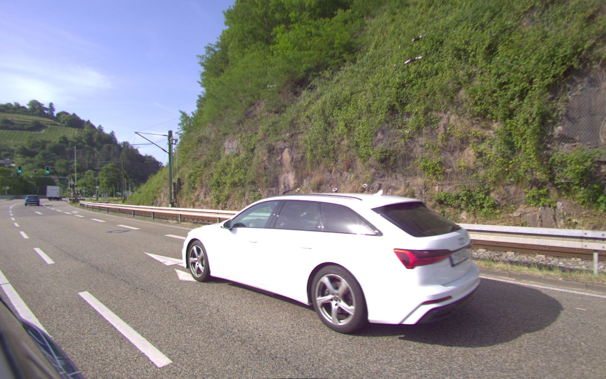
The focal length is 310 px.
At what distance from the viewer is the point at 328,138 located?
1806cm

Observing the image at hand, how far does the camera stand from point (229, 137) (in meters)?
26.3

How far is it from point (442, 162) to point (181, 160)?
29686 millimetres

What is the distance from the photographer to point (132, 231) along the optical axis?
1179 cm

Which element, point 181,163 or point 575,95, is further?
point 181,163

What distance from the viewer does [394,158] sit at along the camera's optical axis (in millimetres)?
15196

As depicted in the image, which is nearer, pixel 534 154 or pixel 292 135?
pixel 534 154

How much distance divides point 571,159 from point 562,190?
3.70ft

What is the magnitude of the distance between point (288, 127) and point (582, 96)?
47.7 ft

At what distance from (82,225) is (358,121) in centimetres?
1459

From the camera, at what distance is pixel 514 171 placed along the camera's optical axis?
1197 cm

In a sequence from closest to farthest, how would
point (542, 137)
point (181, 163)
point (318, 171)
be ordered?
point (542, 137) < point (318, 171) < point (181, 163)

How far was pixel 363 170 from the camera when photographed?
1675 centimetres

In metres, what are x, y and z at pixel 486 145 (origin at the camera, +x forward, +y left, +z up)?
(12.40, -7.40, 1.65)

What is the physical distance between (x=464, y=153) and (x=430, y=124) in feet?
6.23

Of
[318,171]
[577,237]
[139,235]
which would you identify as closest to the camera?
[577,237]

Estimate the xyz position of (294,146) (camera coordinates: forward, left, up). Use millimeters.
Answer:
(19999, 266, 2599)

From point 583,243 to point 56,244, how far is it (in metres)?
11.2

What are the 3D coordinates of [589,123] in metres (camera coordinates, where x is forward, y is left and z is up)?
(10.58, -9.80, 2.13)

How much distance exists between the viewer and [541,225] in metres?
2.35

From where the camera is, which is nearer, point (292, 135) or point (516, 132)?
point (516, 132)

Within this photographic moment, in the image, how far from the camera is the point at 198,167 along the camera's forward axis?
28356 millimetres

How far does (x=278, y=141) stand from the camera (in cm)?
2071
